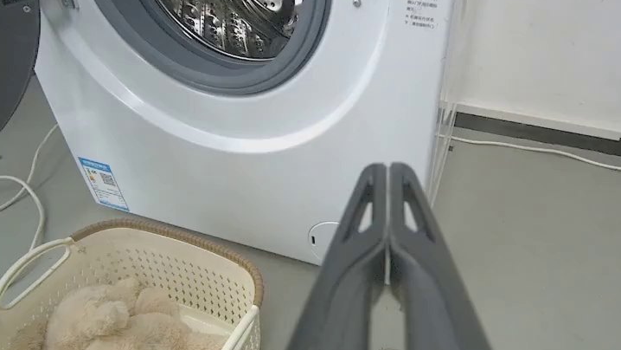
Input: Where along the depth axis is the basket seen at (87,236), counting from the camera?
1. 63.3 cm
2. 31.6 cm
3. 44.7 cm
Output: 1
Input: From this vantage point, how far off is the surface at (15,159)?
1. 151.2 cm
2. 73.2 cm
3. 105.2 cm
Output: 3
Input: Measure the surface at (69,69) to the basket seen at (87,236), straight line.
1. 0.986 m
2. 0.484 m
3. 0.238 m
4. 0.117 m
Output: 3
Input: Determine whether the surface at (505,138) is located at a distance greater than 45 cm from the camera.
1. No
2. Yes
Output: 2
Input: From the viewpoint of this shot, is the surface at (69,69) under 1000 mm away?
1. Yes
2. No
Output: 1
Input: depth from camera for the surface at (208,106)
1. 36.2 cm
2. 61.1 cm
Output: 2
